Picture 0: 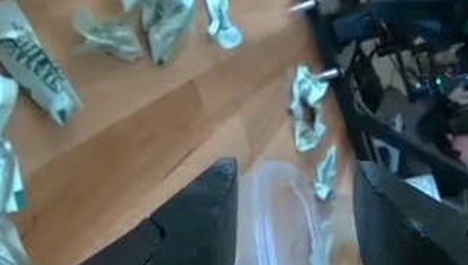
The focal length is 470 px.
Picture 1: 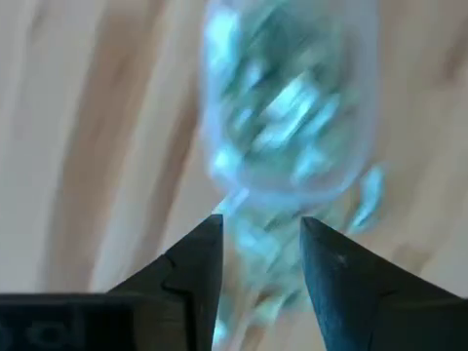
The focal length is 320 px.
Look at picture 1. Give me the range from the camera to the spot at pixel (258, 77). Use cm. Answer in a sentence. It's roughly 22.5cm from the lens.
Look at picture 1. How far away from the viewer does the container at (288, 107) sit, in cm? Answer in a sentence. Its depth is about 23.5cm.
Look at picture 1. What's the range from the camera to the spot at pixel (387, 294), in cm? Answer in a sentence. The depth is 5.9cm.
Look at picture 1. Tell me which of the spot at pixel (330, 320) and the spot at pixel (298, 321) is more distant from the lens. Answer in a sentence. It would be the spot at pixel (298, 321).
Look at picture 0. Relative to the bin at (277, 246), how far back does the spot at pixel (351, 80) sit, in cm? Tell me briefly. About 31.8cm further away.
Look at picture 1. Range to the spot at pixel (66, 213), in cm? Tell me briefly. About 23.8cm.
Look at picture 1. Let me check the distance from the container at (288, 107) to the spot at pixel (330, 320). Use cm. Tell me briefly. About 17.8cm.
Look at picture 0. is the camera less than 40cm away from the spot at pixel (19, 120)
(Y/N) Y
